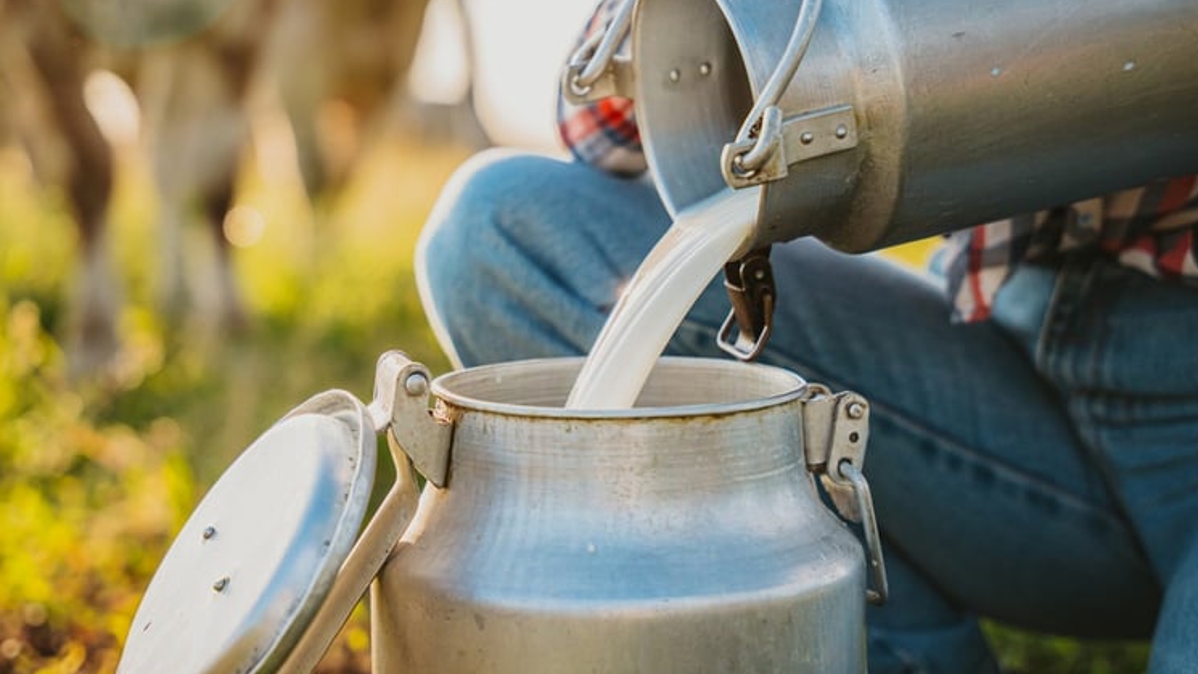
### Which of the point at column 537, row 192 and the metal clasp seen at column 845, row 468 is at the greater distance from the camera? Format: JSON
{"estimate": "point at column 537, row 192"}

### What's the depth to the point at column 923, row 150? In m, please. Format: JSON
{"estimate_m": 1.180}

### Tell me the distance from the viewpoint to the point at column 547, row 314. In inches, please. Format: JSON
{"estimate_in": 56.6}

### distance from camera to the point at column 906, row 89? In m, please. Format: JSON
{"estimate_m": 1.166}

